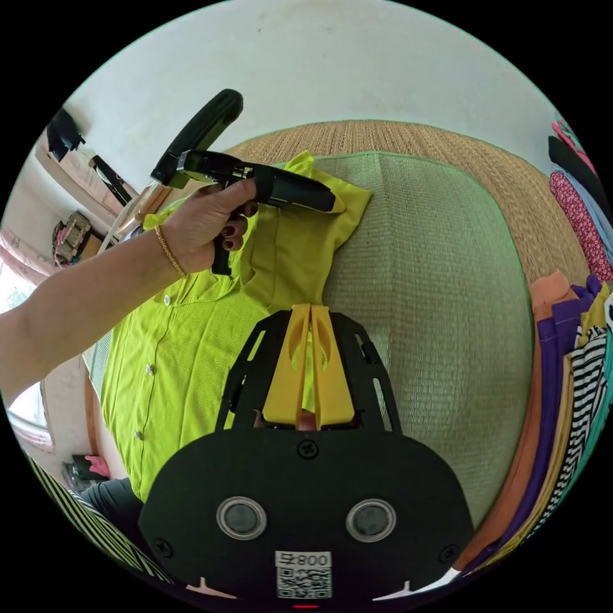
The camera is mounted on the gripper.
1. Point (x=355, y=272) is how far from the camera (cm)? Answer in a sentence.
The camera is separated from point (x=355, y=272) by 25.0 cm.
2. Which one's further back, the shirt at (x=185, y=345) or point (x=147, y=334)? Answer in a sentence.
When the shirt at (x=185, y=345) and point (x=147, y=334) are compared by camera distance, the farther is point (x=147, y=334).
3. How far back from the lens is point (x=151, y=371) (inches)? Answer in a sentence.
In this image, the depth of point (x=151, y=371) is roughly 11.6 in.
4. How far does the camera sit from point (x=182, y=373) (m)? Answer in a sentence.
In camera coordinates, point (x=182, y=373) has a depth of 0.276 m.
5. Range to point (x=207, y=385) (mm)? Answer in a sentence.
Point (x=207, y=385) sits 258 mm from the camera.
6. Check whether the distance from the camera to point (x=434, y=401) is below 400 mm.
yes
